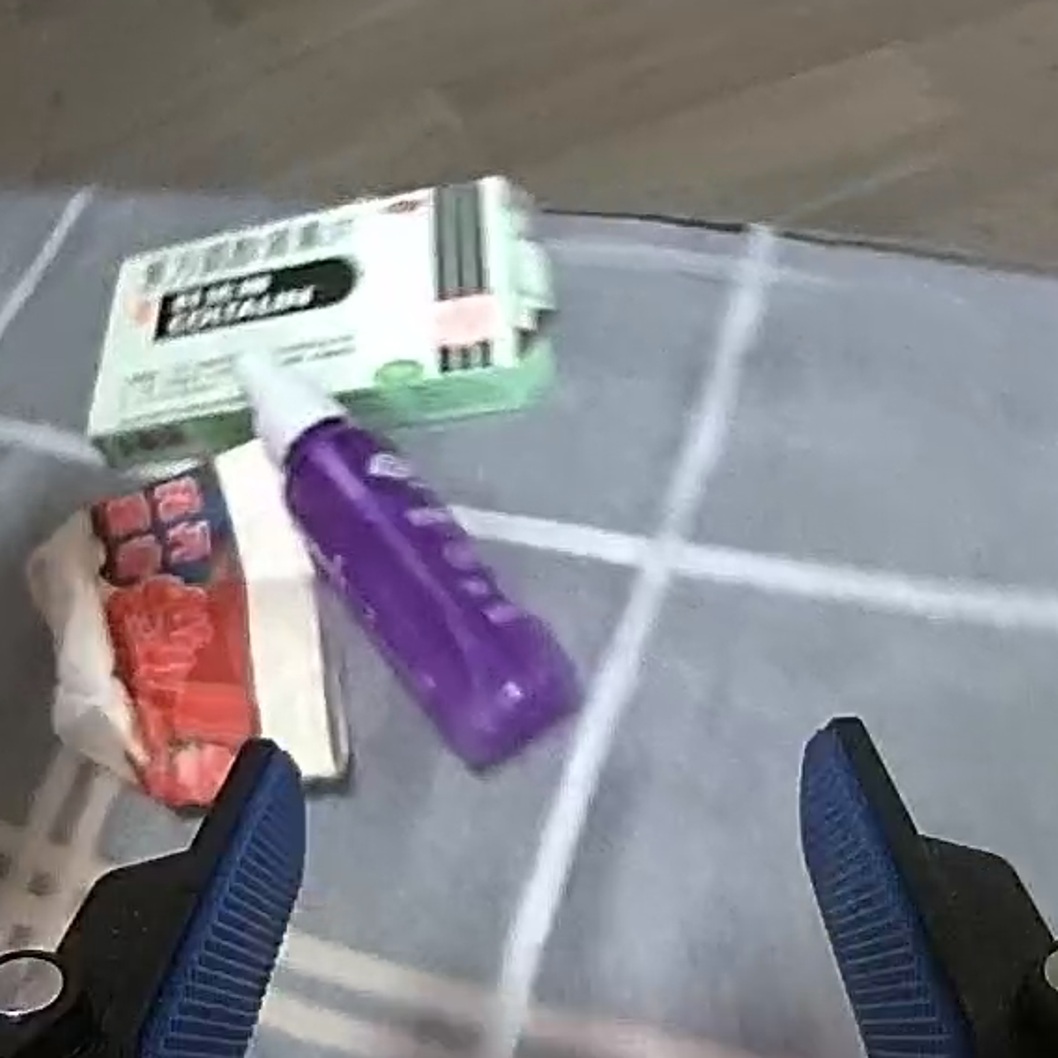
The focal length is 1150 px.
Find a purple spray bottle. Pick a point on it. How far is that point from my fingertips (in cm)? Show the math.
Where the fingertips would meet: pixel (569, 791), depth ≈ 12.9 cm
Purple spray bottle: pixel (468, 652), depth ≈ 24.3 cm
Forward = object depth - fingertip depth = 24.3 - 12.9 = 11.4 cm
Right of the fingertips ≈ -2.1 cm
Down from the fingertips ≈ 0.1 cm
Straight-line distance = √(forward² + right² + down²) = √(11.4² + (-2.1)² + 0.1²) = 11.6 cm
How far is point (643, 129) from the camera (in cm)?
71.5
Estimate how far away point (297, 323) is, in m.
0.32
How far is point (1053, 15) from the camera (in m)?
0.74
